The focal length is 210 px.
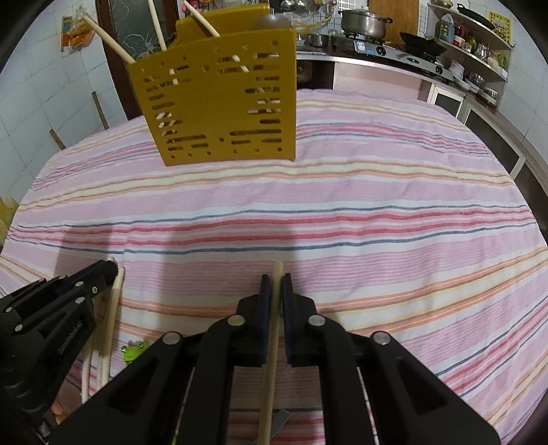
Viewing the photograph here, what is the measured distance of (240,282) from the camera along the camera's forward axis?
132 millimetres

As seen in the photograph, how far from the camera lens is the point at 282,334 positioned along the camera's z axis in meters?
0.111

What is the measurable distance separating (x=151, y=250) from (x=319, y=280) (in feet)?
0.425

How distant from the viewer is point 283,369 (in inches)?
3.90

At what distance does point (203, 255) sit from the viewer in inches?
5.66

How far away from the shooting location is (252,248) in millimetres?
145

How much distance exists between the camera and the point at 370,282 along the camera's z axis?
0.126 m

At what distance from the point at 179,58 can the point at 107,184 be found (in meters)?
0.182

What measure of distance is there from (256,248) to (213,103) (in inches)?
5.17

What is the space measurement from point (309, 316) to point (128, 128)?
419 mm

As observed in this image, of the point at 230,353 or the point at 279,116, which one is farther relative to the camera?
the point at 279,116

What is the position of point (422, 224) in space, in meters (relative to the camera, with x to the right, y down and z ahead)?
(0.125, 0.000, 0.147)

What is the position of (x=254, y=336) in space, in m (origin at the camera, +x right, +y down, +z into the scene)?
(-0.008, 0.042, 0.071)

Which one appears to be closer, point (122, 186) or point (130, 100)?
point (122, 186)

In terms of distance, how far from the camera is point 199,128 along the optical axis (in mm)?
179

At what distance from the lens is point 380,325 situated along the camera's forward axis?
0.355 feet

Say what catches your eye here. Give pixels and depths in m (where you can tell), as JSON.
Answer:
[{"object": "loose chopsticks", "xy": [110, 325], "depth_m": 0.106}, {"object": "yellow slotted utensil holder", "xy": [219, 103], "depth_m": 0.159}, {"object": "stove", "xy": [394, 52]}, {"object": "table", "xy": [411, 205], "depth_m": 0.159}]
